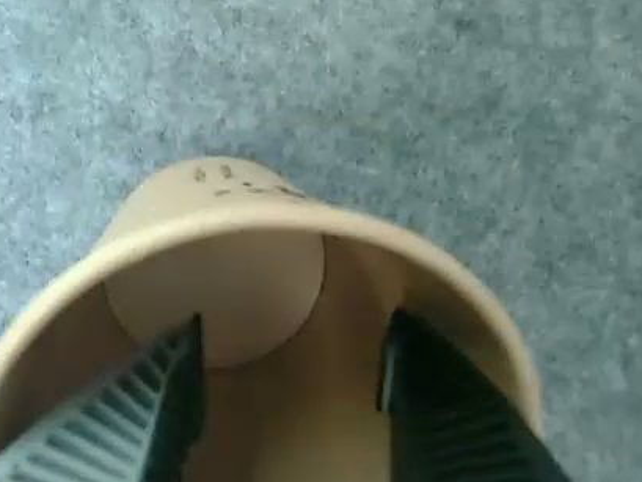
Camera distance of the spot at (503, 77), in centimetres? 21.0 cm.
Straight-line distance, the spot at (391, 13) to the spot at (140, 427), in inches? 5.8 in.
